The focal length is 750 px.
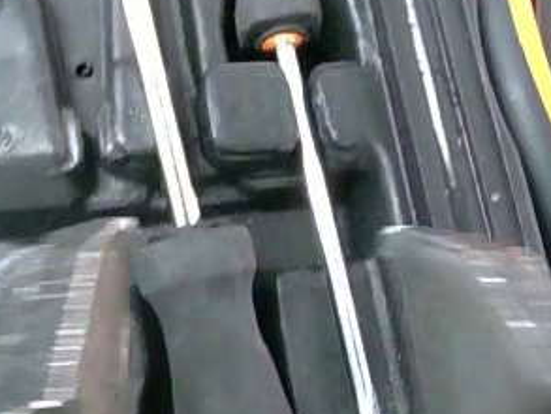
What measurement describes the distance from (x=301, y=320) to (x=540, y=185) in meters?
0.053

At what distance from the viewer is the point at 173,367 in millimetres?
122

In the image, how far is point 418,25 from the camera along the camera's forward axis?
0.152 m

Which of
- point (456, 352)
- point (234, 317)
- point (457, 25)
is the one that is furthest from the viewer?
point (457, 25)

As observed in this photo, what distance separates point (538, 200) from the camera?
0.486 feet

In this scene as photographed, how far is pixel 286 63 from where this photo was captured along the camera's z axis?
0.153 m

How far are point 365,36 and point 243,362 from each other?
0.072m

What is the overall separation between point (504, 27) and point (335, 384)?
79 mm

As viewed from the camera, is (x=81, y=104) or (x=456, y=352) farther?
(x=81, y=104)

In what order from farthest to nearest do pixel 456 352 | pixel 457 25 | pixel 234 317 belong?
1. pixel 457 25
2. pixel 234 317
3. pixel 456 352

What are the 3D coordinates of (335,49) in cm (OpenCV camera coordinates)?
(1.2, -3.3, 15.9)

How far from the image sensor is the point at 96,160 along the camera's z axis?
0.469ft

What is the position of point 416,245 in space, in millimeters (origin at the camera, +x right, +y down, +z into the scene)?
(19, 5, 106)

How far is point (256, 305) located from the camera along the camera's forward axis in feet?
0.476

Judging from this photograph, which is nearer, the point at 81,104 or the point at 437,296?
the point at 437,296

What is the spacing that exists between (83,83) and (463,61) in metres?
0.075

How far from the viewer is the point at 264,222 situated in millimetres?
151

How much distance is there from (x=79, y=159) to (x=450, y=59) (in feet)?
0.244

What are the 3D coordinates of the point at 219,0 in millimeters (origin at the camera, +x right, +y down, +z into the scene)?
(-12, -43, 157)

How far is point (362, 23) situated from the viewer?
6.13 inches

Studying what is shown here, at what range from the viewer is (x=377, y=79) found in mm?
153

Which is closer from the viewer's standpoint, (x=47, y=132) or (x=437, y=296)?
(x=437, y=296)
